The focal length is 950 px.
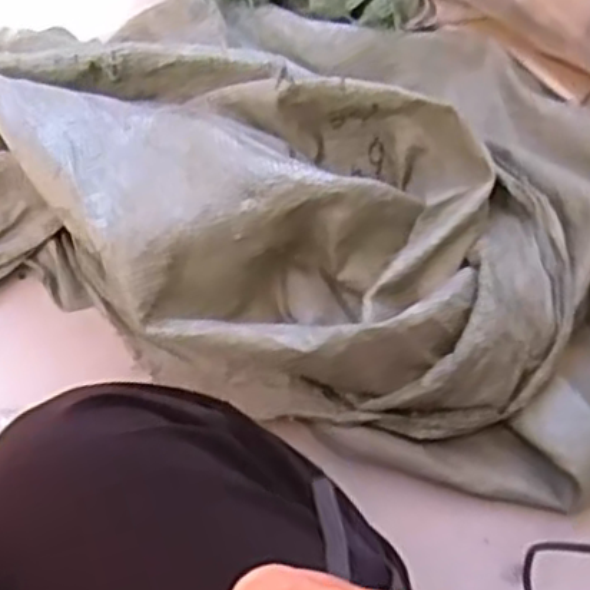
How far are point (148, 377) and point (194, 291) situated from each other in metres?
0.104

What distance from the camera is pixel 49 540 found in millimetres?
330

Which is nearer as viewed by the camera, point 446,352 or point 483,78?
point 446,352

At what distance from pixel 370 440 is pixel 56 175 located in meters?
0.320

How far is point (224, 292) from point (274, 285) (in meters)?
0.057

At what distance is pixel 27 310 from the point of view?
81.9 cm

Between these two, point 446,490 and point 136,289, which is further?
point 446,490

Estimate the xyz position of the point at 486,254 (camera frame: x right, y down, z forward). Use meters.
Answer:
(0.148, -0.030, 0.772)

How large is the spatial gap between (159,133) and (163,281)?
12.8 centimetres

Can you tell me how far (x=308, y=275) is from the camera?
2.613ft

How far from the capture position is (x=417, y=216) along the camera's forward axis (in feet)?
2.671

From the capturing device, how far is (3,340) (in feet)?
2.630

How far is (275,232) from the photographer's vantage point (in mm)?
732

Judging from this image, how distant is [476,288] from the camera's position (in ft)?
2.472

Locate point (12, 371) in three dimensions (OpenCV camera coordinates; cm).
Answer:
(-23.8, 6.4, 78.0)

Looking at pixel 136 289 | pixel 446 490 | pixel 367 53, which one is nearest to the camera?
pixel 136 289

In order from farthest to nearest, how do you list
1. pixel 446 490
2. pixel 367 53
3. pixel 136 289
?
pixel 367 53 → pixel 446 490 → pixel 136 289

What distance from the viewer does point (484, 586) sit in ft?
2.396

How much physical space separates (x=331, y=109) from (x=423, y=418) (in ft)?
0.917

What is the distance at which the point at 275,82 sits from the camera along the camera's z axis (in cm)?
84.2

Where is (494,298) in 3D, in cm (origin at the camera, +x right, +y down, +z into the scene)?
(15.1, 0.4, 74.9)

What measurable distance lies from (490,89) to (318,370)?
1.261 feet

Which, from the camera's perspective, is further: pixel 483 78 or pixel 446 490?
pixel 483 78
